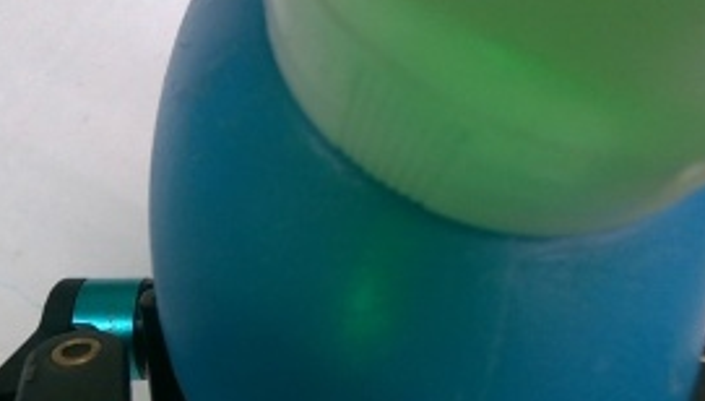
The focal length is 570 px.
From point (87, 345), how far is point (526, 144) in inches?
2.54

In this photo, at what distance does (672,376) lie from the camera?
66mm

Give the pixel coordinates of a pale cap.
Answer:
[545, 61]

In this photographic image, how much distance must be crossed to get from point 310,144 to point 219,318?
23 millimetres

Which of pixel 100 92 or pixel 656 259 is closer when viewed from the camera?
pixel 656 259

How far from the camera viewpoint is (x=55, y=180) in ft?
0.70

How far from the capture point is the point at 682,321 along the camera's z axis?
0.07 meters

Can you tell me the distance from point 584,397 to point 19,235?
0.20 m

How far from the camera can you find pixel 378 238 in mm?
59

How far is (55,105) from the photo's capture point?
22.5 cm

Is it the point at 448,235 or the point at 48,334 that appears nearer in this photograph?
the point at 448,235

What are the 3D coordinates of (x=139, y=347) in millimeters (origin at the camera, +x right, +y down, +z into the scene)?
(-35, 24, 88)

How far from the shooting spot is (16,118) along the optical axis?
0.721 feet

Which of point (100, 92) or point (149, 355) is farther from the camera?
point (100, 92)

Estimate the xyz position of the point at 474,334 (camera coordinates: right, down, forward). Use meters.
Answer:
(0.012, 0.014, 0.059)

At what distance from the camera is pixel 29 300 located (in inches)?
7.56

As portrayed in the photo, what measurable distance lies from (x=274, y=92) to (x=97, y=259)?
17.1 cm

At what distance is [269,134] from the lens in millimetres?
61
